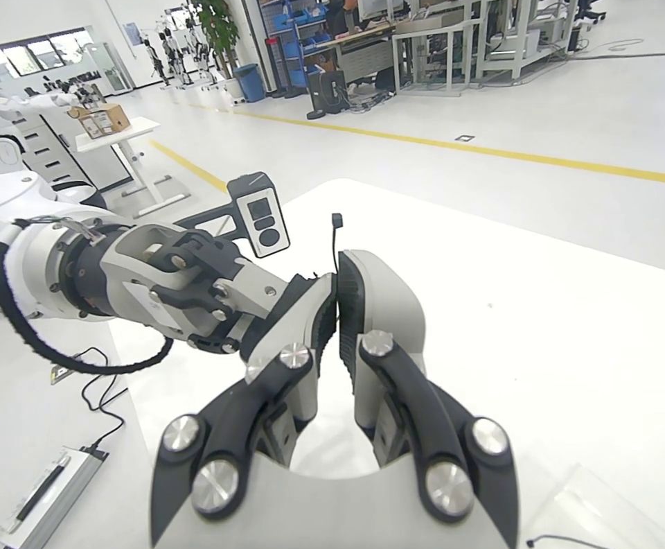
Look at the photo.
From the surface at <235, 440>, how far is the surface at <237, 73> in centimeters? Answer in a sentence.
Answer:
My estimate is 571.1 cm.
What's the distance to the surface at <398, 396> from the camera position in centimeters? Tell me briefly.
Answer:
Somewhere near 7.7 cm.
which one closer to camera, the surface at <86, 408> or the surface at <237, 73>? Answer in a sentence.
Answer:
It looks like the surface at <86, 408> is nearer.
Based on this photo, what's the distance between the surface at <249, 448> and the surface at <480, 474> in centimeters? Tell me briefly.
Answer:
About 4.7 cm.
